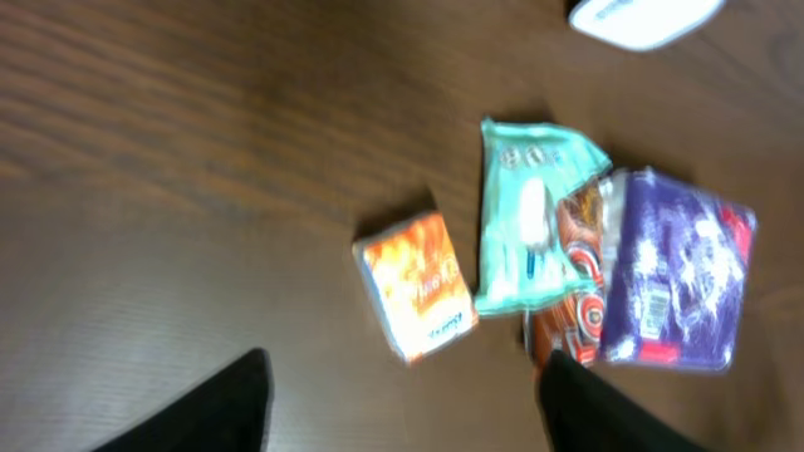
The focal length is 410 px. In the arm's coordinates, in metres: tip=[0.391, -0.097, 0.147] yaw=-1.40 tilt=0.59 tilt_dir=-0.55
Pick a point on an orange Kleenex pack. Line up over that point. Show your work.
Orange Kleenex pack: at (406, 256)
Spot straight below the gripper: (298, 278)
Offset right in the image ~ 0.054 m
Offset up in the image ~ 0.014 m
Image right, in the arm's axes = (cos(yaw), sin(yaw)) = (cos(-1.40), sin(-1.40)) = (0.170, -0.985)
Image up, in the arm's axes = (-sin(yaw), cos(yaw)) = (0.985, 0.170)
Move = offset right * image right + offset up * image up = 0.054 * (0.170, -0.985) + 0.014 * (0.985, 0.170) = (0.023, -0.051) m
New position = tip + move = (0.391, -0.097) + (0.023, -0.051) = (0.414, -0.148) m
Length of the move = sqrt(0.023**2 + (-0.051)**2) = 0.056 m
Lined up before moving (within 0.02 m)? 0.056 >= 0.02, so no
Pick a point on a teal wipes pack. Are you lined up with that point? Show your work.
Teal wipes pack: at (545, 158)
Spot straight below the gripper: (298, 278)
Offset right in the image ~ 0.139 m
Offset up in the image ~ 0.071 m
Image right, in the arm's axes = (cos(yaw), sin(yaw)) = (cos(-1.40), sin(-1.40)) = (0.170, -0.985)
Image up, in the arm's axes = (-sin(yaw), cos(yaw)) = (0.985, 0.170)
Move = offset right * image right + offset up * image up = 0.139 * (0.170, -0.985) + 0.071 * (0.985, 0.170) = (0.094, -0.125) m
New position = tip + move = (0.391, -0.097) + (0.094, -0.125) = (0.485, -0.222) m
Length of the move = sqrt(0.094**2 + (-0.125)**2) = 0.156 m
Lined up (within 0.02 m)? 0.156 >= 0.02, so no
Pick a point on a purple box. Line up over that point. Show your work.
Purple box: at (671, 322)
Spot straight below the gripper: (298, 278)
Offset right in the image ~ 0.235 m
Offset up in the image ~ -0.033 m
Image right, in the arm's axes = (cos(yaw), sin(yaw)) = (cos(-1.40), sin(-1.40)) = (0.170, -0.985)
Image up, in the arm's axes = (-sin(yaw), cos(yaw)) = (0.985, 0.170)
Move = offset right * image right + offset up * image up = 0.235 * (0.170, -0.985) + (-0.033) * (0.985, 0.170) = (0.007, -0.237) m
New position = tip + move = (0.391, -0.097) + (0.007, -0.237) = (0.398, -0.334) m
Length of the move = sqrt(0.007**2 + (-0.237)**2) = 0.237 m
Lined up before moving (within 0.02 m)? 0.237 >= 0.02, so no
